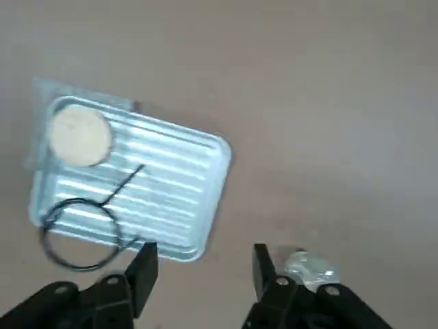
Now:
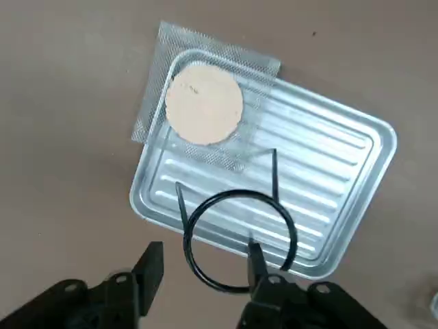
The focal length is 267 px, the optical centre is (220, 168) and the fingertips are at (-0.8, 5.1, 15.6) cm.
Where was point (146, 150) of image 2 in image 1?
[39, 175]
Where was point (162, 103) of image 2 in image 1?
[48, 138]
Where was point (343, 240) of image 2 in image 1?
[206, 229]
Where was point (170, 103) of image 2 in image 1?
[55, 137]
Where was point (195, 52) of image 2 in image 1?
[68, 98]
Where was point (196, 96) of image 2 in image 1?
[73, 130]
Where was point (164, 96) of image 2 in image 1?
[48, 133]
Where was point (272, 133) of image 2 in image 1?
[140, 152]
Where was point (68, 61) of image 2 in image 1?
out of view
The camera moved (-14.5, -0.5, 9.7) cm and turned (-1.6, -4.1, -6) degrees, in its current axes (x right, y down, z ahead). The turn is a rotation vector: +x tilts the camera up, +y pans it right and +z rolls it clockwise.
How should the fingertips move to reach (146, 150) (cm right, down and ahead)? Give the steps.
Same point in image 1: (39, 175)
Lens distortion: small
With the camera's turn undone = (39, 175) rotated by (1.6, 4.1, 6) degrees = (66, 150)
Disparity in x = 66 - 146 = -80 px
Pixels from centre = 66 - 220 = -154 px
Depth = (focal length * move right - pixels from centre * move ahead) / disparity = (267 * (-14.5) - (-154) * 9.7) / (-80) = (-3871.5 - (-1493.8)) / (-80) = -2377.7 / (-80) = 29.7 cm
Right of the camera = (x - centre x) * depth / focal length = (146 - 220) * 29.7 / 267 = -8.2 cm
Down from the camera = (y - centre y) * depth / focal length = (150 - 168) * 29.7 / 267 = -2.0 cm
From the fingertips = (right, down, depth) - fingertips = (-8.2, -2.0, 29.7) - (-0.8, 5.1, 15.6) = (-7.4, -7.1, 14.1) cm
Between the fingers? no
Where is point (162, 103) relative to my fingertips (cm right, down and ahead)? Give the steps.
Same point in image 1: (48, 138)
Lens distortion: small
With the camera's turn undone = (48, 138) rotated by (1.6, 4.1, 6) degrees = (77, 116)
Disparity in x = 77 - 162 = -85 px
Pixels from centre = 77 - 220 = -143 px
Depth = (focal length * move right - pixels from centre * move ahead) / disparity = (267 * (-14.5) - (-143) * 9.7) / (-85) = (-3871.5 - (-1387.1)) / (-85) = -2484.4 / (-85) = 29.2 cm
Right of the camera = (x - centre x) * depth / focal length = (162 - 220) * 29.2 / 267 = -6.3 cm
Down from the camera = (y - centre y) * depth / focal length = (103 - 168) * 29.2 / 267 = -7.1 cm
From the fingertips = (right, down, depth) - fingertips = (-6.3, -7.1, 29.2) - (-0.8, 5.1, 15.6) = (-5.5, -12.2, 13.6) cm
Between the fingers? no
